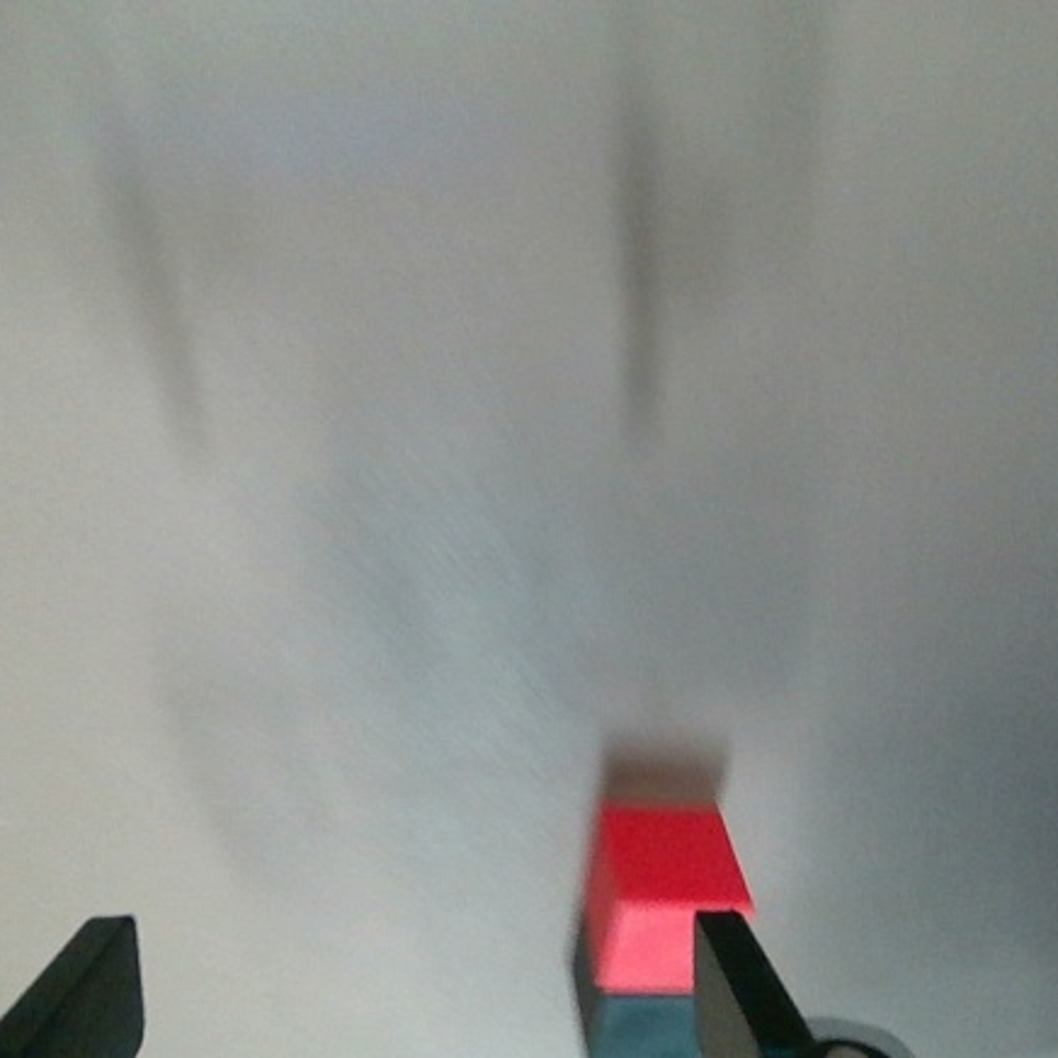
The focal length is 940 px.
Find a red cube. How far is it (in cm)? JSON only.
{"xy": [668, 894], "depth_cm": 23.2}
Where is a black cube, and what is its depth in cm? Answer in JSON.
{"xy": [632, 1034], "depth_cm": 25.4}
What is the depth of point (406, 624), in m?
0.225
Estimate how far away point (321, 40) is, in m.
0.160
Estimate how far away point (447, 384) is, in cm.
19.4
